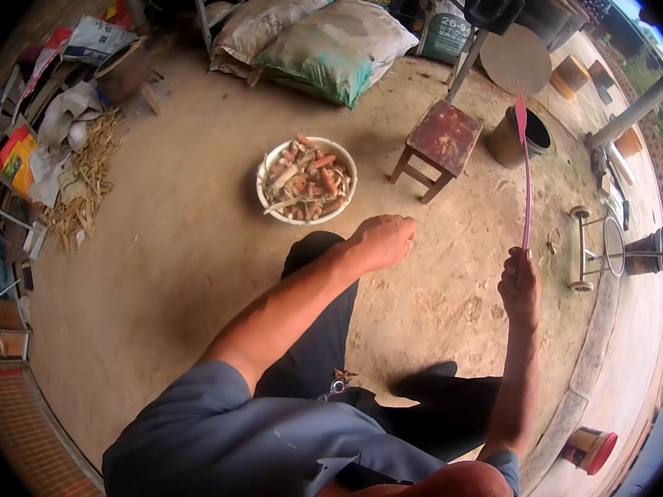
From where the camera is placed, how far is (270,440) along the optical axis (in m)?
0.205

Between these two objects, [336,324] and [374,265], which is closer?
[374,265]

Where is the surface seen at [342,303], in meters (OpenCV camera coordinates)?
(0.018, 0.091, 0.412)

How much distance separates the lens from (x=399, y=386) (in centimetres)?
78.2

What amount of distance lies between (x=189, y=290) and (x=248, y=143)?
666 millimetres

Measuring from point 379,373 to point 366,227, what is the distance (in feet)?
2.198

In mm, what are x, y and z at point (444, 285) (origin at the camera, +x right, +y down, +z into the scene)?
(436, 142, 912)

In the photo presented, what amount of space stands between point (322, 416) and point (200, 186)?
983 millimetres

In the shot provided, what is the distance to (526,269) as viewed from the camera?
36.5 cm

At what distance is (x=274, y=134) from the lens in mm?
1015

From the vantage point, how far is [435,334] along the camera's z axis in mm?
872

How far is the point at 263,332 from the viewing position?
1.053 ft

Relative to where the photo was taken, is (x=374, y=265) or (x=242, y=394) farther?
(x=374, y=265)

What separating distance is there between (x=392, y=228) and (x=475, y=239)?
0.768 meters

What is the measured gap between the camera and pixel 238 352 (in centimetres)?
30.7

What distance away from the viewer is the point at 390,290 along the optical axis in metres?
0.897

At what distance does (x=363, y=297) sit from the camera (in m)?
0.890

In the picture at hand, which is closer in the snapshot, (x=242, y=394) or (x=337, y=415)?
(x=242, y=394)

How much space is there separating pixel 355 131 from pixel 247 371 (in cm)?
101.1

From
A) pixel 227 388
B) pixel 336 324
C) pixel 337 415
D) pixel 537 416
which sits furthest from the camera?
pixel 537 416

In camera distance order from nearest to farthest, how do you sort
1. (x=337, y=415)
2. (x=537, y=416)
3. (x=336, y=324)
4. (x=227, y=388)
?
(x=227, y=388) → (x=337, y=415) → (x=336, y=324) → (x=537, y=416)

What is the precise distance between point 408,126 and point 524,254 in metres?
0.872

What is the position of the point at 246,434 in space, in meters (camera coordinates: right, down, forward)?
(-0.085, 0.183, 0.192)
